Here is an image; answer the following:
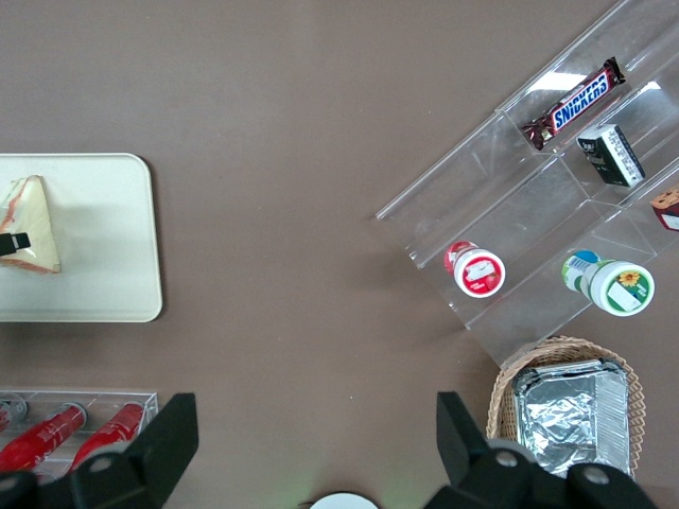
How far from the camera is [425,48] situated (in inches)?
22.28

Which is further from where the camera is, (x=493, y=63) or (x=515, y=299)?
(x=515, y=299)

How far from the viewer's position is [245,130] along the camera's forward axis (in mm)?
598

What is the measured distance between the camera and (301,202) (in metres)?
0.616

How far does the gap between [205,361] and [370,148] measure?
16.48 inches

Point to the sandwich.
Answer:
[31, 225]

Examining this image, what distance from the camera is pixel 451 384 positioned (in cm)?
66.9

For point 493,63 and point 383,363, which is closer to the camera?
point 493,63

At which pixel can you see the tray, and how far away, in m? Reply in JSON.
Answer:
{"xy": [107, 244], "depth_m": 0.635}

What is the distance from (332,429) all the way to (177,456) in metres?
0.613

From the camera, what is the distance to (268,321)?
654 mm

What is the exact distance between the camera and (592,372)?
57.0 cm

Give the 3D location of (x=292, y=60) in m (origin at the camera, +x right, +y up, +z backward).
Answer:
(-0.073, 0.260, -0.575)

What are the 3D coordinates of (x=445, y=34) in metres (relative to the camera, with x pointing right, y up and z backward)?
(0.131, 0.288, -0.562)

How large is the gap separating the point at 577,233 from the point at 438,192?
8.27 inches

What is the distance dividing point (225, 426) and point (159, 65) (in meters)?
0.560

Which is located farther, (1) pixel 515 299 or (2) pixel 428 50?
(1) pixel 515 299

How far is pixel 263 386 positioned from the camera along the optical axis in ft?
2.222

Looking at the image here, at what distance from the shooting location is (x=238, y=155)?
0.605 meters
